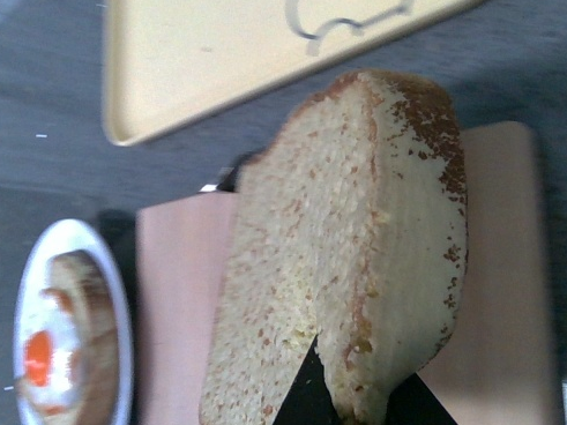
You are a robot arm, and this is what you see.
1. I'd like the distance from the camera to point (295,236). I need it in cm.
Somewhere near 12.3 cm.
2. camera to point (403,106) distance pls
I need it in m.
About 0.083 m.
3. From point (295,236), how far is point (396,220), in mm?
52 mm or so.
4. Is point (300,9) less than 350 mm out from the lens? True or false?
true
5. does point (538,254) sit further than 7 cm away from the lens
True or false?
true
